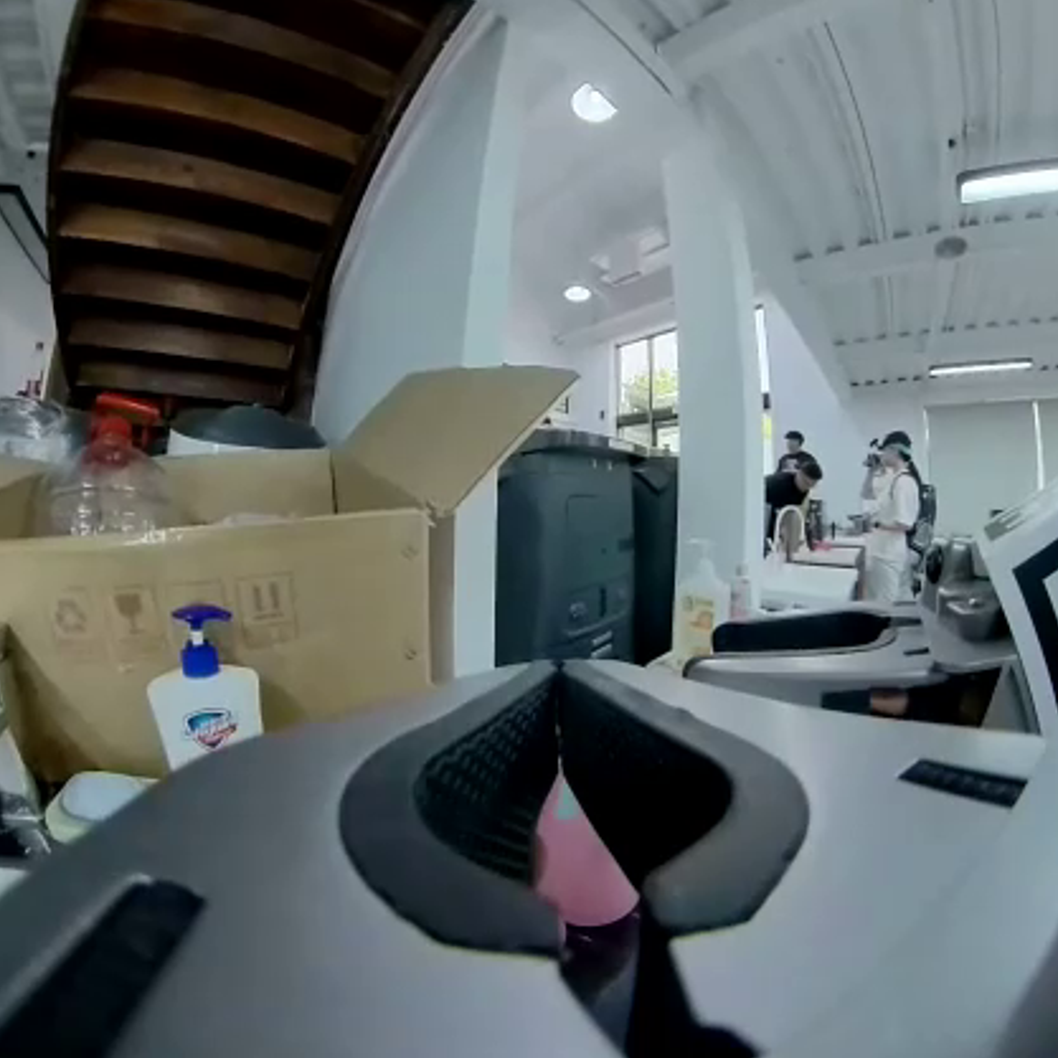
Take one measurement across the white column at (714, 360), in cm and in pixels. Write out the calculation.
Physical size ~ 25.9 cm
Endpoints: (678, 362), (757, 359)
Size in pixels = sqrt((757 - 678)**2 + (362 - 359)**2) = 79 px
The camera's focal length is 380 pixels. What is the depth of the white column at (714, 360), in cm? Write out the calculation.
Depth = focal length * physical size / size in pixels = 380 * 25.9 / 79 = 124.6 cm
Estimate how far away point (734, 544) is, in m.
1.090
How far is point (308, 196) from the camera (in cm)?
112.4
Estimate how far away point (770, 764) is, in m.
0.052
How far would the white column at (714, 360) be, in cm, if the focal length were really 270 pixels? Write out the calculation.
Depth = focal length * physical size / size in pixels = 270 * 25.9 / 79 = 88.5 cm
